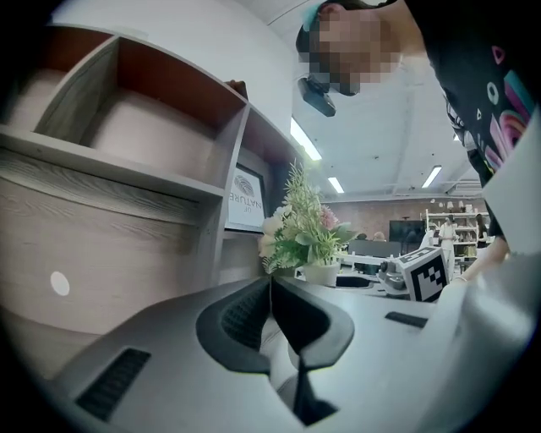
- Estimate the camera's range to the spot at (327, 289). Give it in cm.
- Roughly 7.4 cm.
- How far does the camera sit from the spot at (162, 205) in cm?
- 26.8 cm from the camera.
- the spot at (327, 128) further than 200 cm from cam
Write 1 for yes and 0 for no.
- 1
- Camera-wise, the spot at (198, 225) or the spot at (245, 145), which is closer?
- The spot at (198, 225) is in front.
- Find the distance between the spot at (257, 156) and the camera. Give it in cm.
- The camera is 51.9 cm from the spot at (257, 156).
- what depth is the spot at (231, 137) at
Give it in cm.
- About 29.4 cm.
